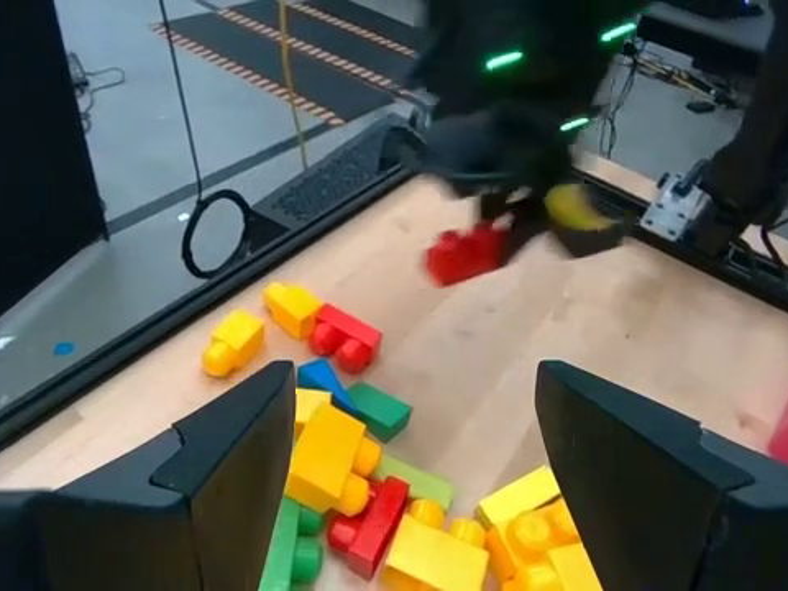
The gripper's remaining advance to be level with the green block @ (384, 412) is 0.285 m.
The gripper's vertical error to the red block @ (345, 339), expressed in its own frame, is 0.144 m down.
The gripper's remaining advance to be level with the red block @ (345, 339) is 0.350 m.
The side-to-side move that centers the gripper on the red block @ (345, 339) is 0.030 m left.
